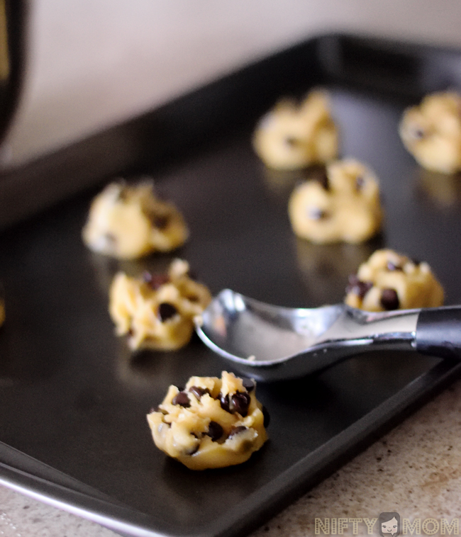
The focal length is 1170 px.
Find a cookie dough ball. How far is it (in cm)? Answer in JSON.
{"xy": [210, 422], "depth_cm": 40.3}
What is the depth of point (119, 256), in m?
0.541
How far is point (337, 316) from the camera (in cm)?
43.9
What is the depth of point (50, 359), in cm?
46.9
